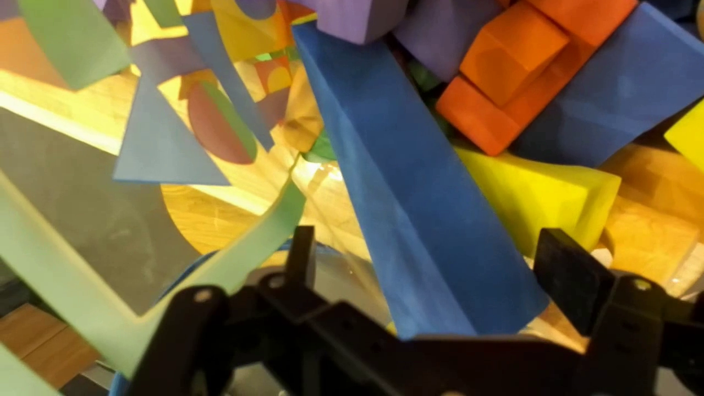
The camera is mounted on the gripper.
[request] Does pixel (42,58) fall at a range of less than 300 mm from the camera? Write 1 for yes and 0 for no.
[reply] 1
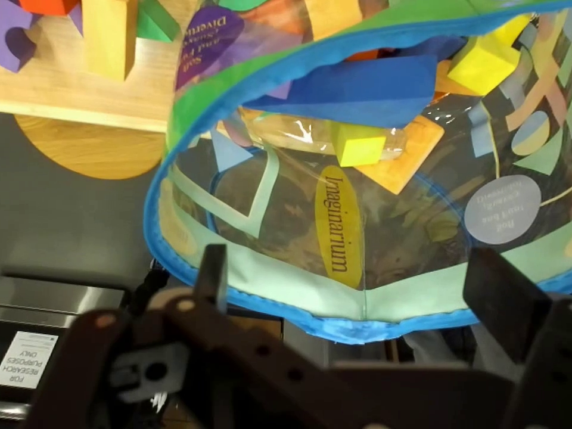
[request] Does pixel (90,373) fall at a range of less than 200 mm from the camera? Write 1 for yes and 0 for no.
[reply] 1
